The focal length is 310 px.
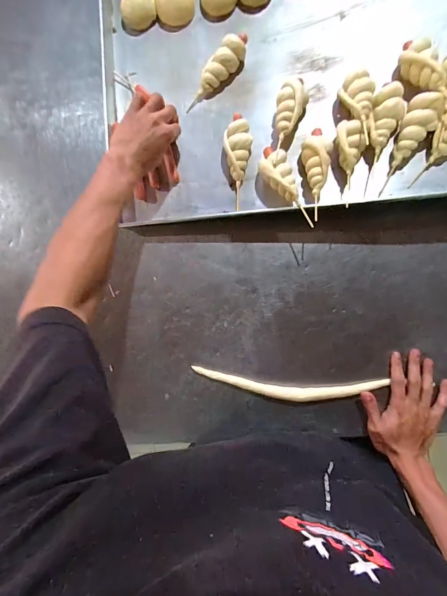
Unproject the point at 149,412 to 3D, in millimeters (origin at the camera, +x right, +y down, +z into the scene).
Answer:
(-134, 207, 556)

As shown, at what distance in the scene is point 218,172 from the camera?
527mm

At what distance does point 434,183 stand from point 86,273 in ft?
1.66

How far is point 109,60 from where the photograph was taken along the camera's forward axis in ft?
1.80

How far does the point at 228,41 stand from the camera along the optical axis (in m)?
0.49

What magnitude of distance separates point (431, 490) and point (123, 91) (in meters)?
0.82

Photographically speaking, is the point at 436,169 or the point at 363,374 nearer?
the point at 436,169

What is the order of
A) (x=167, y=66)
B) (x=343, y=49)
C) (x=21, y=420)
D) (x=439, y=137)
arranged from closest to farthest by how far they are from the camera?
(x=21, y=420) < (x=439, y=137) < (x=343, y=49) < (x=167, y=66)

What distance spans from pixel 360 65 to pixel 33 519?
26.27 inches

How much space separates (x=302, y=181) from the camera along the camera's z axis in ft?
1.64

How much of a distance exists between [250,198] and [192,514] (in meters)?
0.44

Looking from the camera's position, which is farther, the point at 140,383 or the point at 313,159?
the point at 140,383

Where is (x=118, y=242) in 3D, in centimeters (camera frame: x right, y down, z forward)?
(-18.8, -10.0, 55.2)

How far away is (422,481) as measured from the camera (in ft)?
1.48

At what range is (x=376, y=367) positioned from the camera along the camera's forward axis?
525 millimetres

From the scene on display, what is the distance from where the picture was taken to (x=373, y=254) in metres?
0.52

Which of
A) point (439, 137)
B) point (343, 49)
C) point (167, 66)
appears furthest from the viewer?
point (167, 66)

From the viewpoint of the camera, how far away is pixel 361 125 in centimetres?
44.5

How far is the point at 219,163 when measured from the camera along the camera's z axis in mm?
525

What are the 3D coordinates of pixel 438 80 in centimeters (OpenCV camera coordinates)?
(29.7, -30.1, 42.4)

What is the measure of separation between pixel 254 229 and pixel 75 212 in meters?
0.29

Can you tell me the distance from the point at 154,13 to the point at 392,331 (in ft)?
2.27

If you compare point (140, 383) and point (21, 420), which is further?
point (140, 383)
